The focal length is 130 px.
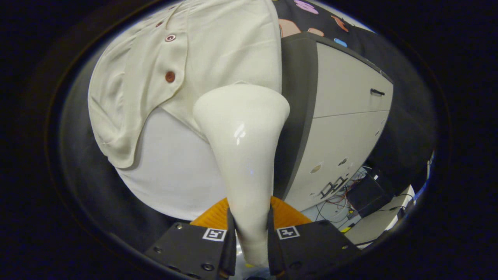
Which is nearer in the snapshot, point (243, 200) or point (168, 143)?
point (243, 200)

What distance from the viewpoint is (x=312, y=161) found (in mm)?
261

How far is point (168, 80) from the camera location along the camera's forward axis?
10.7 cm

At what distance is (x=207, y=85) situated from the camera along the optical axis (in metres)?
0.128

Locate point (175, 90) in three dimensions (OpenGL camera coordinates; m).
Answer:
(-0.090, 0.074, -0.117)

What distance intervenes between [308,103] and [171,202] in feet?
1.129

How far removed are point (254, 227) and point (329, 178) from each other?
0.411 metres

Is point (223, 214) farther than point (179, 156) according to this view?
No

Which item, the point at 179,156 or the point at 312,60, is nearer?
the point at 312,60

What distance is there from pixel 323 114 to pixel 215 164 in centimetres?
19.3

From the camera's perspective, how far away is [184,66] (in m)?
0.105

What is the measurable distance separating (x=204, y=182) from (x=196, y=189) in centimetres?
3.1

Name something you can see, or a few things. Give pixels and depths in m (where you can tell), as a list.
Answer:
- cream shirt (129, 97)
- white garment (171, 171): 0.178 m
- black box (368, 194)
- grey cabinet (342, 128): 0.216 m
- steamer (241, 155)

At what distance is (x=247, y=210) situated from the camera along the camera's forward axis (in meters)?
0.098

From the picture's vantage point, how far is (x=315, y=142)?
21.7 centimetres

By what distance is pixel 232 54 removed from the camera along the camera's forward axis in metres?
0.112

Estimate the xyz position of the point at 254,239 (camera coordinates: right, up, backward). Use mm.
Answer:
(3, -109, -93)

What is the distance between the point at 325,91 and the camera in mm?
148
